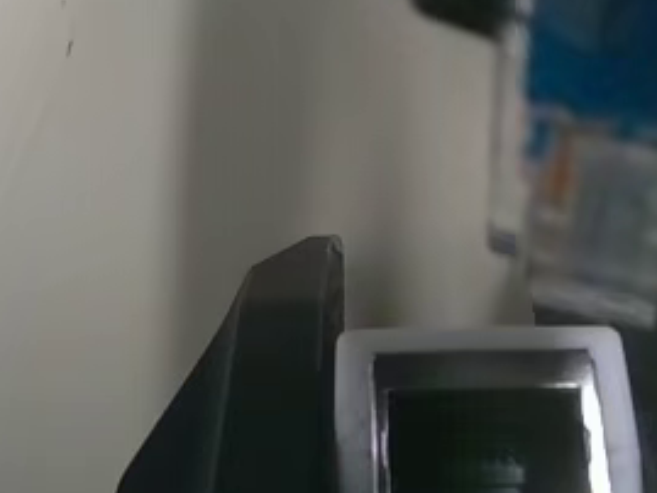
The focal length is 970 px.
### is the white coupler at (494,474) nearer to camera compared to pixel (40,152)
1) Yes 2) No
1

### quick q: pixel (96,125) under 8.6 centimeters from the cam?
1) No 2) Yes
1

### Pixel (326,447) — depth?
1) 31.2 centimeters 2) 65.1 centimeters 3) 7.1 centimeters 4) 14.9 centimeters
3

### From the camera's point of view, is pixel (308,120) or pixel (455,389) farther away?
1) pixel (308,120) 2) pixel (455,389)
1

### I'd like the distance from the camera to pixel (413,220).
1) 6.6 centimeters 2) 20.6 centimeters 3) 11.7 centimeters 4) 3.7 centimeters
3

